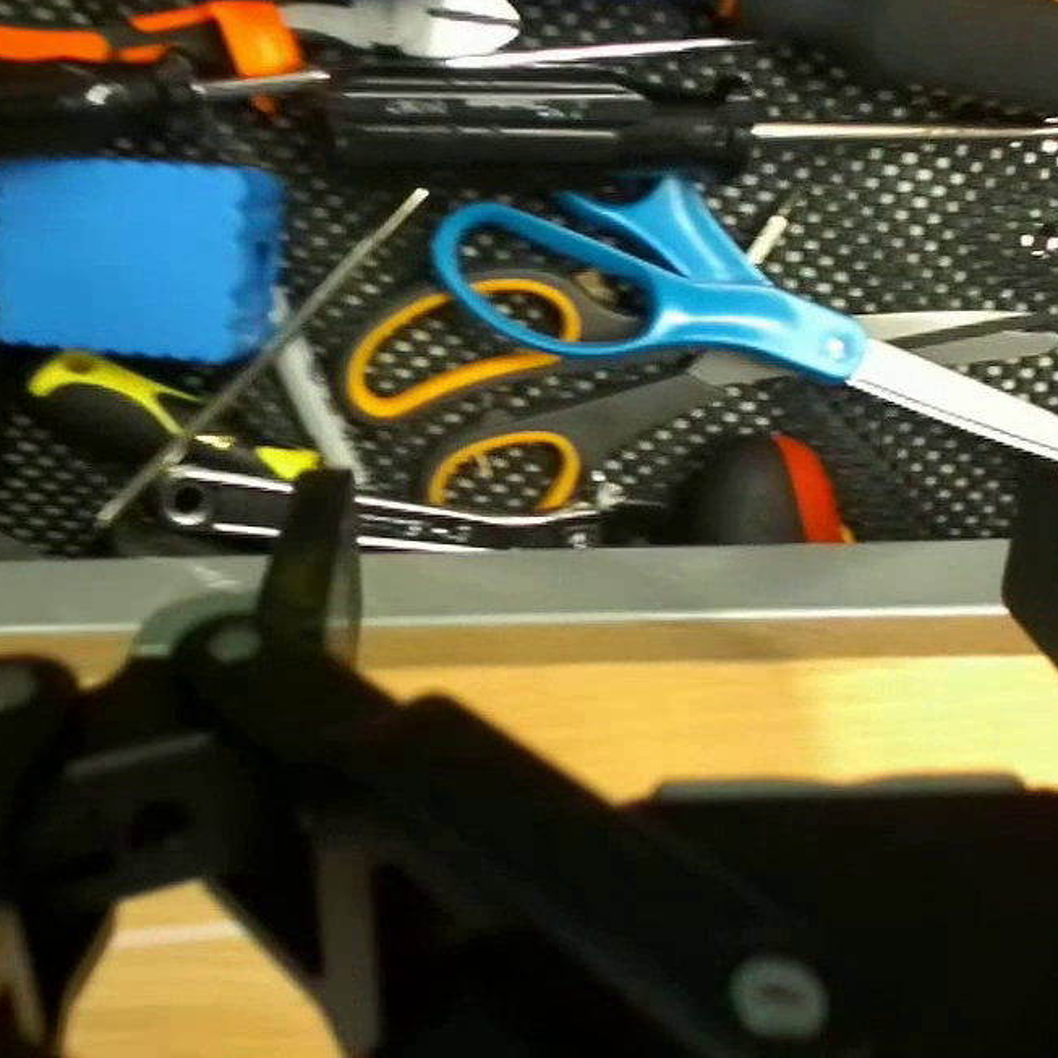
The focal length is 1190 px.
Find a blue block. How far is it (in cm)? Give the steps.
Position in the image: (135, 263)
Endpoints: (128, 359), (140, 160)
Size in pixels = √((140 − 128)² + (359 − 160)²) = 199 px
Real size ≈ 4.9 cm
Distance from the camera = focal length × real size / size in pixels = 1190 × 4.9 / 199 = 29.3 cm
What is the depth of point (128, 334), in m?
0.30
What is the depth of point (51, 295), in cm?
29.6
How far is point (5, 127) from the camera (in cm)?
28.3
